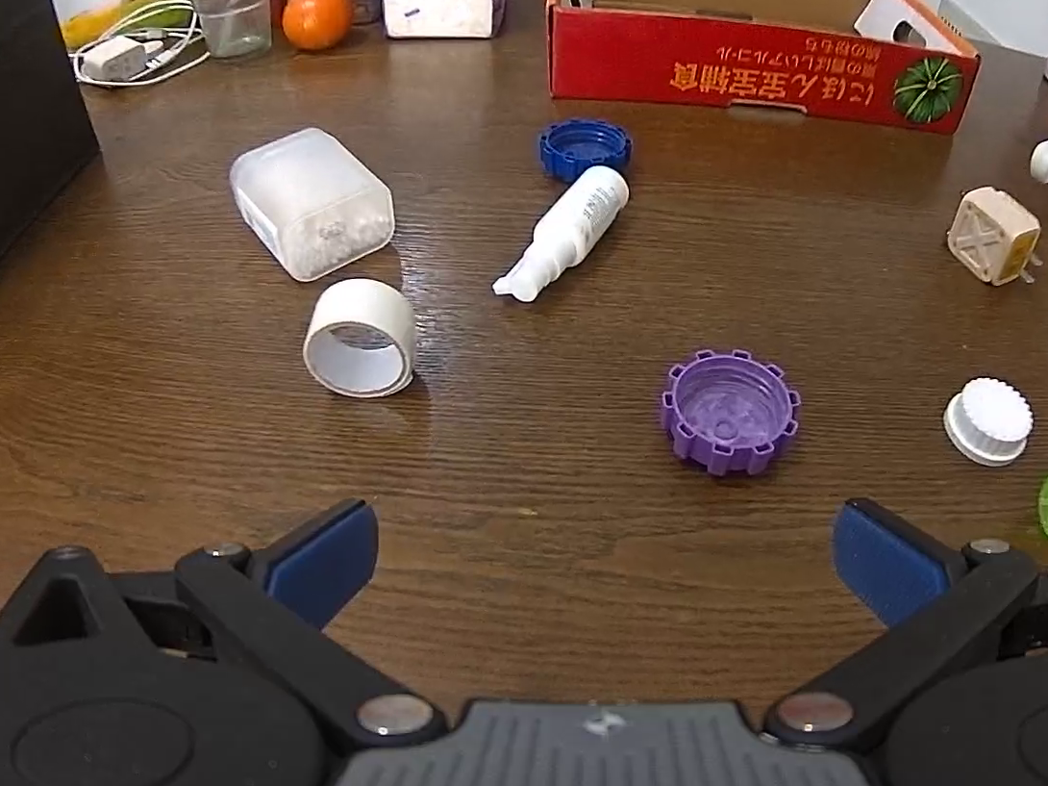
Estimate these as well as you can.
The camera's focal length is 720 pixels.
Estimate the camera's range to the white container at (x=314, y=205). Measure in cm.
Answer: 33.5cm
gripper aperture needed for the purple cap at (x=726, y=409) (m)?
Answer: 0.053m
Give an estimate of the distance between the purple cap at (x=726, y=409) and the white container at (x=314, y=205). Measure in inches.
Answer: 8.7in
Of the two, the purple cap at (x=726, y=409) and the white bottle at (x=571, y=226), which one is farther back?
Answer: the white bottle
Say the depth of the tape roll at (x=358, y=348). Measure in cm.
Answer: 29.1cm
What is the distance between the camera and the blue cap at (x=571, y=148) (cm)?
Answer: 43.7cm
